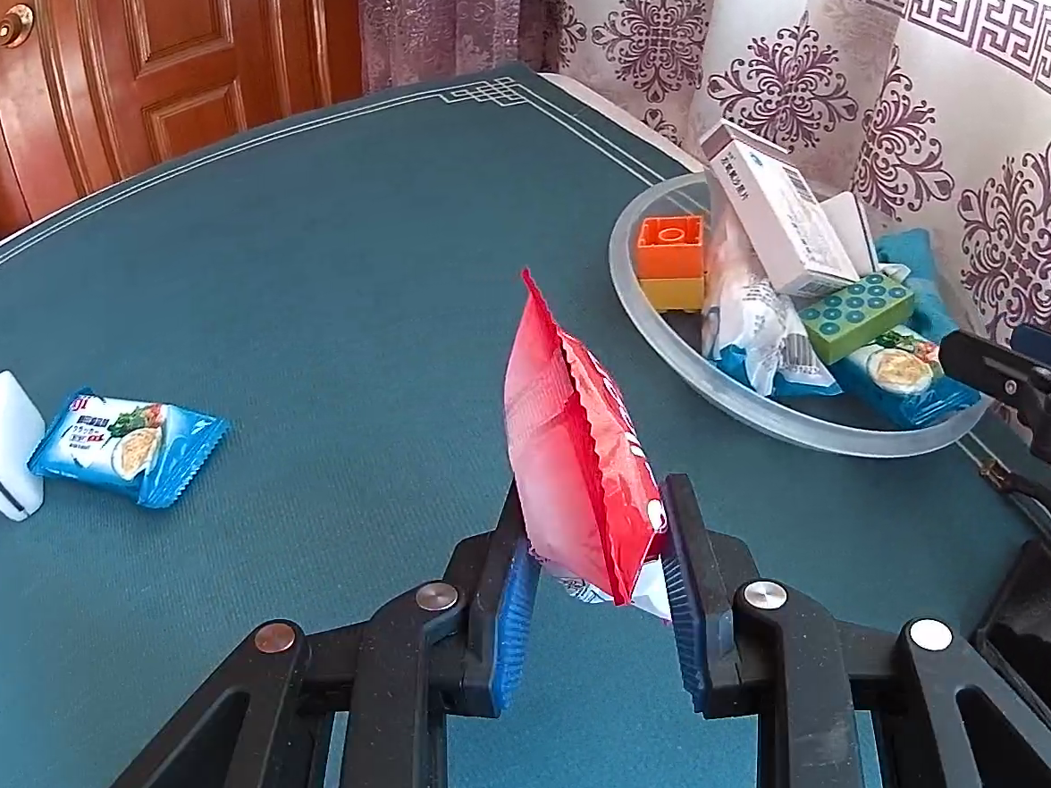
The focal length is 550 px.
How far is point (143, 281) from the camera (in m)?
0.263
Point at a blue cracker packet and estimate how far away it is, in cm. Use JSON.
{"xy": [143, 451], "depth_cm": 16.8}
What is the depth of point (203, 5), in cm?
58.4
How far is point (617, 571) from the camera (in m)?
0.083
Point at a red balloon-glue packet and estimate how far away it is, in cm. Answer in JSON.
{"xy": [590, 499], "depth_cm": 8.8}
